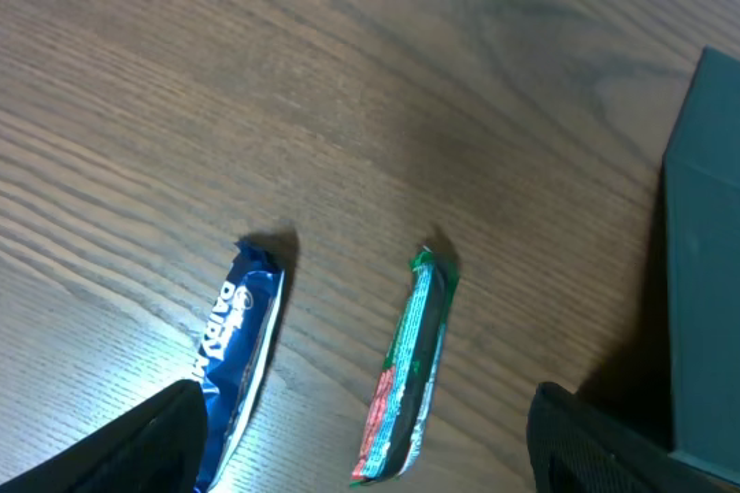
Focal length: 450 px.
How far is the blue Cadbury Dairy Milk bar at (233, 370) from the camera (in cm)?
25.9
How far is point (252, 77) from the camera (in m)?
0.264
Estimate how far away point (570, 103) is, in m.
0.279
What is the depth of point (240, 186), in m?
0.263
